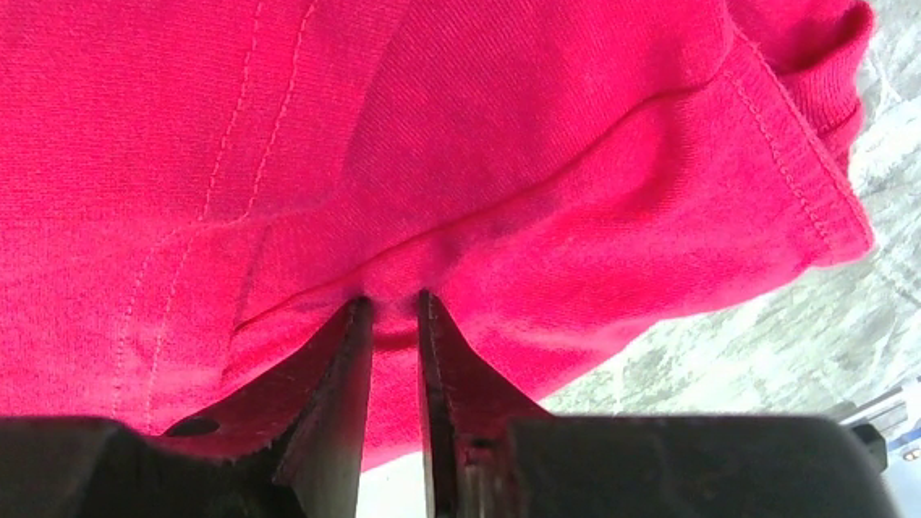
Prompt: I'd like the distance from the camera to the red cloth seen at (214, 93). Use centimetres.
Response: I'd estimate 10.1 cm.

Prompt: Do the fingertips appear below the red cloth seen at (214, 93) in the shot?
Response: Yes.

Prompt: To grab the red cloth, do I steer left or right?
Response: Left!

